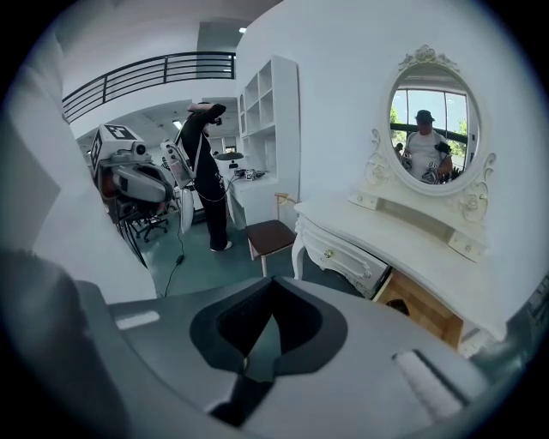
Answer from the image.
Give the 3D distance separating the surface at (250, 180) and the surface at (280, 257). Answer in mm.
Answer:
~895 mm
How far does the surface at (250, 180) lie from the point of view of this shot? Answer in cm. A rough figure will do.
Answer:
~131 cm
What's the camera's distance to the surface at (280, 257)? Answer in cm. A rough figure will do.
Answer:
~141 cm
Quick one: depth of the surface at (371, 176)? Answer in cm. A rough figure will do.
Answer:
~64 cm
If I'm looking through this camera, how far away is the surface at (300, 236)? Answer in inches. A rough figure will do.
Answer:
~29 in
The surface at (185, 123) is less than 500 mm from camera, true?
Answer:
No
